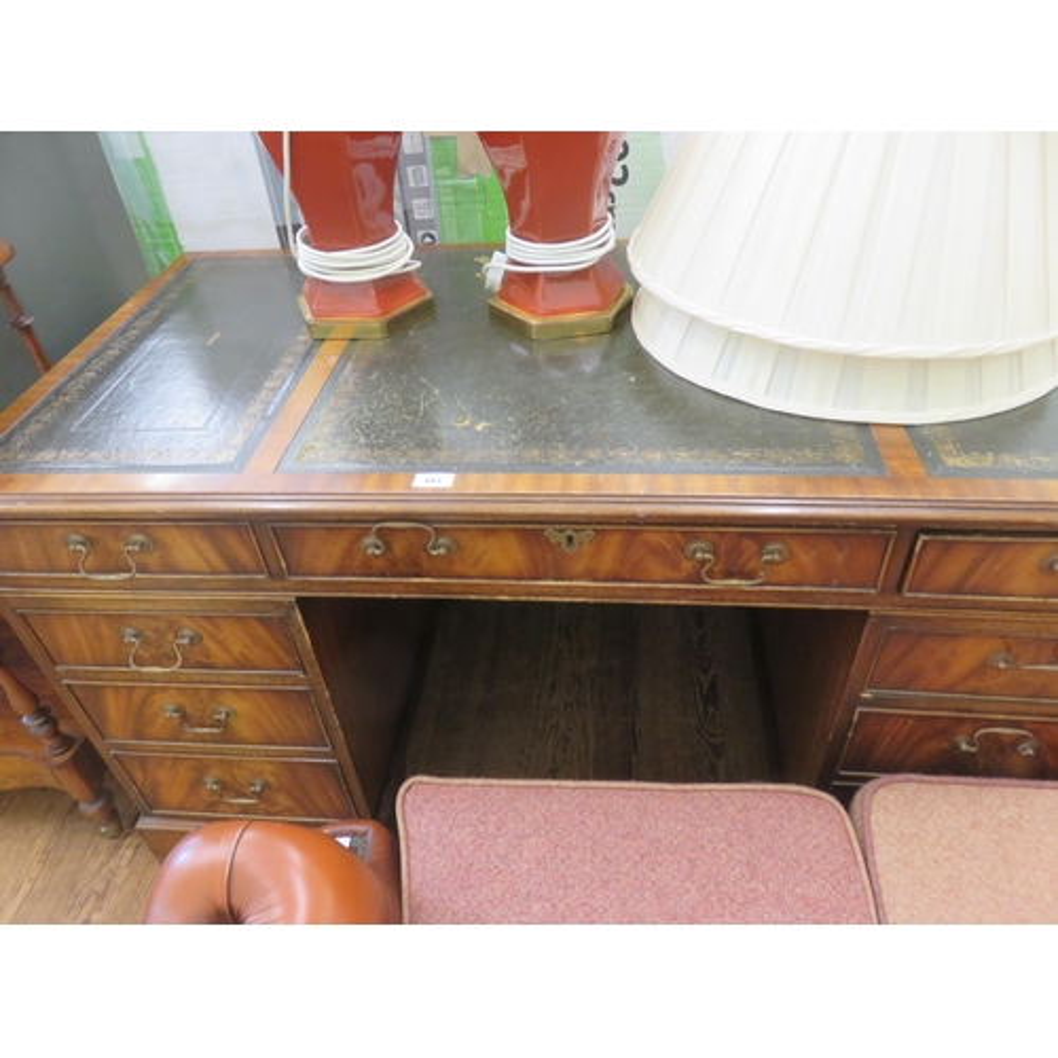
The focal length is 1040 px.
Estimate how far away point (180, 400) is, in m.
1.135
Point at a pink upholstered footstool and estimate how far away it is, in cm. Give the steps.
Pixel: (627, 851)
Opposite edges: (403, 847), (860, 860)
Size in pixels = √((860 - 403)² + (860 - 847)²) = 457 px
Actual size ≈ 46.4 cm
Distance from the camera = focal length × actual size / size in pixels = 1040 × 46.4 / 457 = 105.6 cm
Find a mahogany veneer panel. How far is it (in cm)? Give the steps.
Pixel: (587, 553)
Opposite edges: (282, 549), (883, 561)
Size in pixels = √((883 - 282)² + (561 - 549)²) = 601 px
Actual size ≈ 59.2 cm
Distance from the camera = focal length × actual size / size in pixels = 1040 × 59.2 / 601 = 102.4 cm
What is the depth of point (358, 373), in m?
1.161
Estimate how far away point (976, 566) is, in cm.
99.0
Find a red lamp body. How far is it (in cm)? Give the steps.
Pixel: (350, 223)
Opposite edges: (326, 132), (375, 335)
Size in pixels = √((375 - 326)² + (335 - 132)²) = 209 px
Actual size ≈ 23.3 cm
Distance from the camera = focal length × actual size / size in pixels = 1040 × 23.3 / 209 = 115.9 cm
